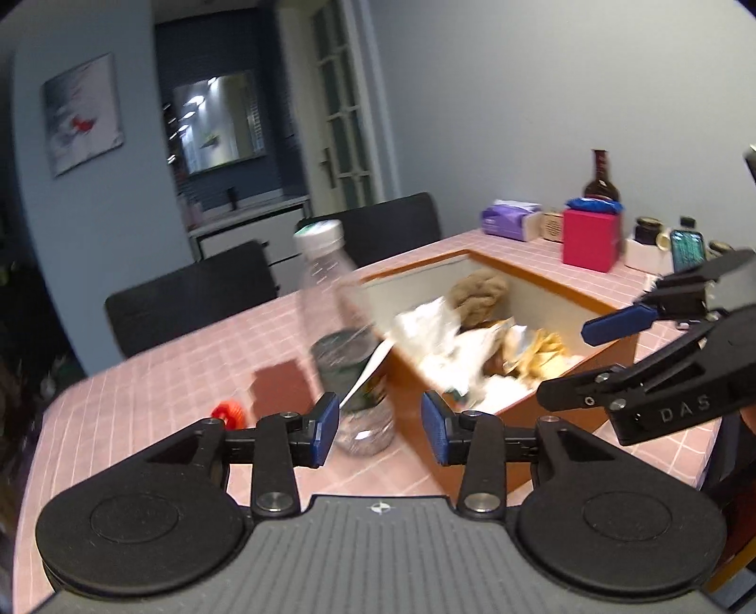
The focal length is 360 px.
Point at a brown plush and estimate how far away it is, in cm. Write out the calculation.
Location: (473, 295)
Opposite edges: (468, 275), (491, 315)
Apparent size = sqrt((491 - 468)^2 + (315 - 275)^2) = 46 px
Physical size ≈ 5.7 cm
Depth = focal length * physical size / apparent size = 360 * 5.7 / 46 = 44.6 cm
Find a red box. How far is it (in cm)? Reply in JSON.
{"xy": [591, 237], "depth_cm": 63.0}
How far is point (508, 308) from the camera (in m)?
0.47
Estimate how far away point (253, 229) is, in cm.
201.6
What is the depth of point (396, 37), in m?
1.01
